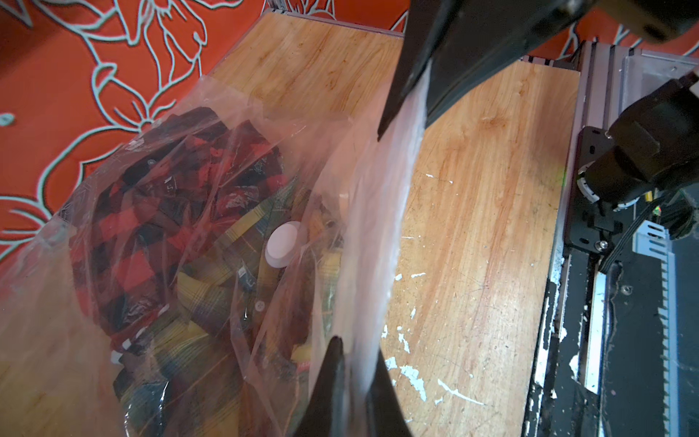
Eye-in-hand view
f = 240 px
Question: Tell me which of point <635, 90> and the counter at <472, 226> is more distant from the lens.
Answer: point <635, 90>

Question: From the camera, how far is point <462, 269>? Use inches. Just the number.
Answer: 12.7

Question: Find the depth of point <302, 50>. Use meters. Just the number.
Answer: 0.537

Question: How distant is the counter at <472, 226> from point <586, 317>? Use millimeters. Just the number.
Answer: 154

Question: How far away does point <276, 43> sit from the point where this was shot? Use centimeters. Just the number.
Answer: 55.8

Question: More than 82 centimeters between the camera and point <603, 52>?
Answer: No.

